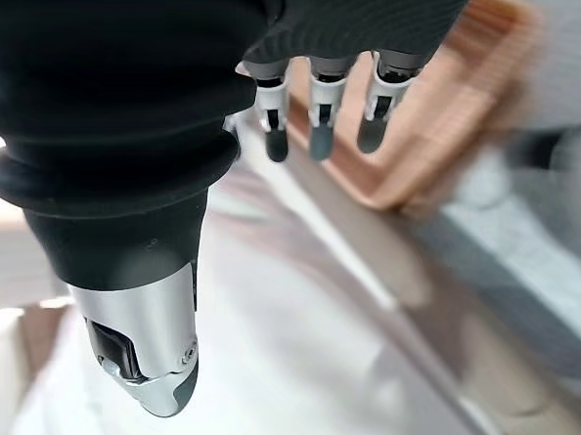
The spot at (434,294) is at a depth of 43.9 cm.
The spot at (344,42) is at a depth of 9.6 cm.
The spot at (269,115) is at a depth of 15.1 cm.
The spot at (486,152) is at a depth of 60.7 cm.
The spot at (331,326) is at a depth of 39.3 cm.
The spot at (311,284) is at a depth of 42.9 cm.
